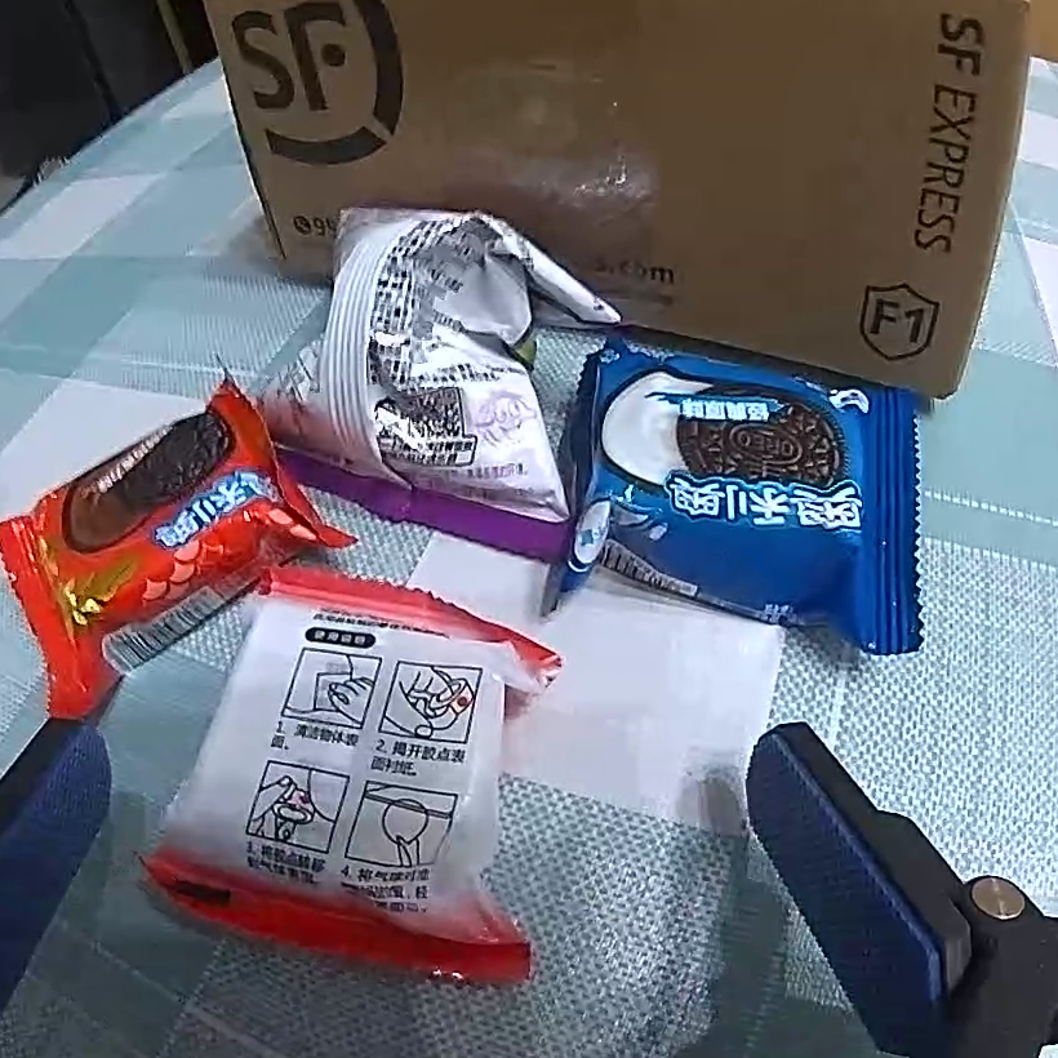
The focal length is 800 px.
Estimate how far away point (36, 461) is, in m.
0.25
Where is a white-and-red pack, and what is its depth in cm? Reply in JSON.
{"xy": [352, 782], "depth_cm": 13.2}
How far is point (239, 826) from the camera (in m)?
0.13
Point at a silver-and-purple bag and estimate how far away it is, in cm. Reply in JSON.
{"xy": [430, 382], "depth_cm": 16.9}
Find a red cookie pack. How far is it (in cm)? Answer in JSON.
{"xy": [159, 537], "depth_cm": 17.1}
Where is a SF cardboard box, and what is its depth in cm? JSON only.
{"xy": [623, 111], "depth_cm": 16.3}
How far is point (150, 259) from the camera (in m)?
0.33
